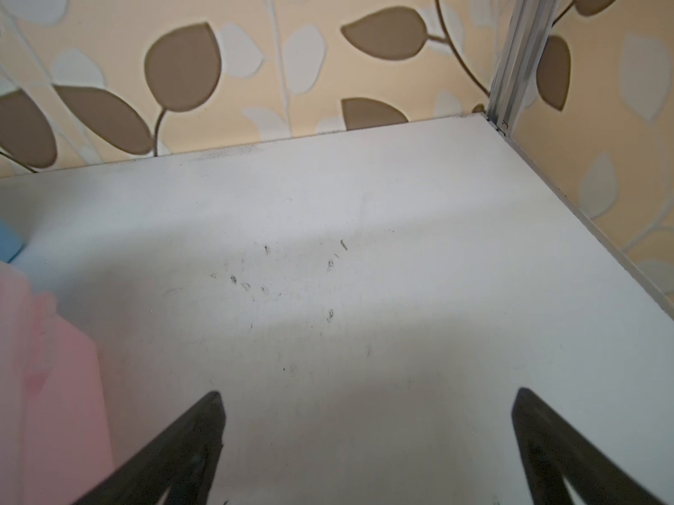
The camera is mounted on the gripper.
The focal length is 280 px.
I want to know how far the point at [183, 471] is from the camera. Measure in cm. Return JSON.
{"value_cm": 8.1}
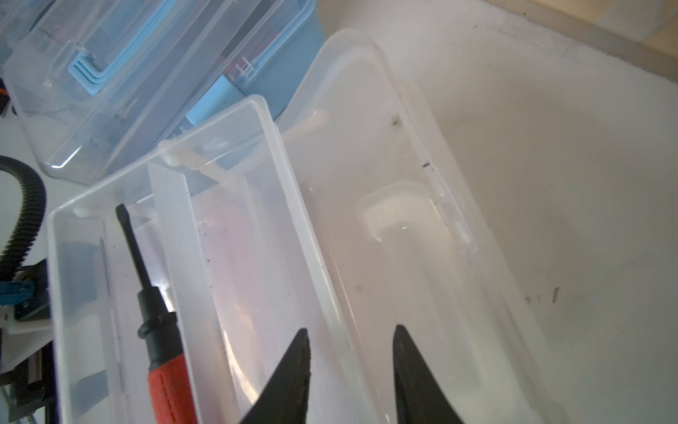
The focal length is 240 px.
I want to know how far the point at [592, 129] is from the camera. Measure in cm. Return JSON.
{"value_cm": 20.6}
